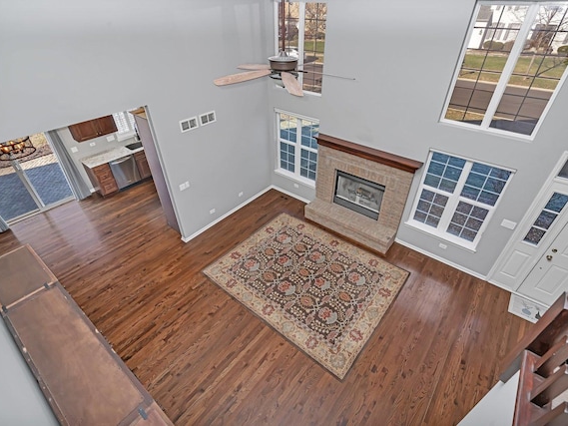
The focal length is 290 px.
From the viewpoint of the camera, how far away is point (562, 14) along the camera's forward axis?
10.5 feet

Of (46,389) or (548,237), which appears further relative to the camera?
(548,237)

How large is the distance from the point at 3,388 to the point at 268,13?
6.12m

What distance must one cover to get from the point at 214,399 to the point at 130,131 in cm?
709

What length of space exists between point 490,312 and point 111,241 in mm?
7152

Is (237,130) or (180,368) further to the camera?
(237,130)

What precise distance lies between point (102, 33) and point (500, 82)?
16.9 ft

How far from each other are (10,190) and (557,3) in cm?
1134

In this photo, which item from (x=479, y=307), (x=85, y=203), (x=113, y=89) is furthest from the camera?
(x=85, y=203)

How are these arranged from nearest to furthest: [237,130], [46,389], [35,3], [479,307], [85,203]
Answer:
[46,389]
[35,3]
[479,307]
[237,130]
[85,203]

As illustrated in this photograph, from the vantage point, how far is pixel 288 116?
21.2ft

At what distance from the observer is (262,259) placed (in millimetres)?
5576

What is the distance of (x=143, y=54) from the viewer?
4.03 meters

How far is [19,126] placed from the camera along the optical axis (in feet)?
10.9

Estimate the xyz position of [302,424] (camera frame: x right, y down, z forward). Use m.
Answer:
(0.23, 2.54, 3.45)

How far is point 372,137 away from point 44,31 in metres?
4.69

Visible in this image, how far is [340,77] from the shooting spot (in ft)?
16.4

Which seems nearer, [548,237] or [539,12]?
[539,12]

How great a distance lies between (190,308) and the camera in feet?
15.5

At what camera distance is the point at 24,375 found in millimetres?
2436

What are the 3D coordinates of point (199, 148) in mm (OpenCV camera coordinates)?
(-1584, -1215, 5416)

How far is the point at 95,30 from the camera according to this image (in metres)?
3.49

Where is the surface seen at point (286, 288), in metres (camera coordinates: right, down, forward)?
(0.06, 1.33, 5.03)
